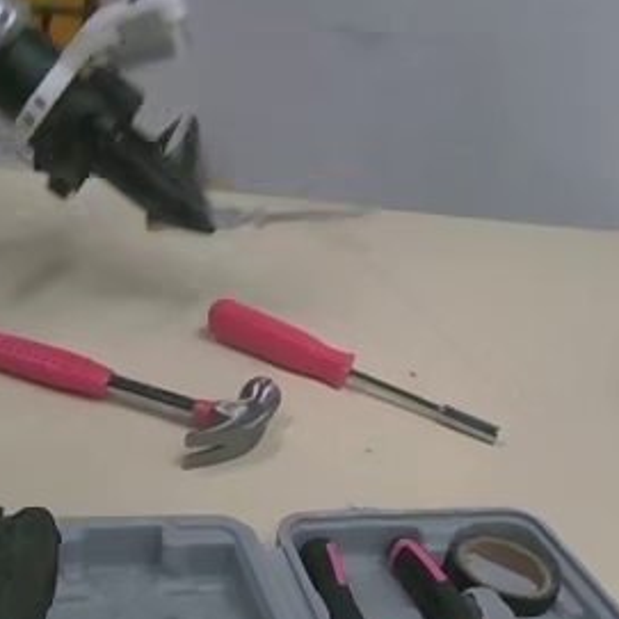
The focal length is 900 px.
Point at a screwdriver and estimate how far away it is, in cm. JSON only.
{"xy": [254, 332], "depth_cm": 49.5}
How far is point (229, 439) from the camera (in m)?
0.41
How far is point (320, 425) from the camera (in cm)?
45.2
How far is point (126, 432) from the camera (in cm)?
40.8
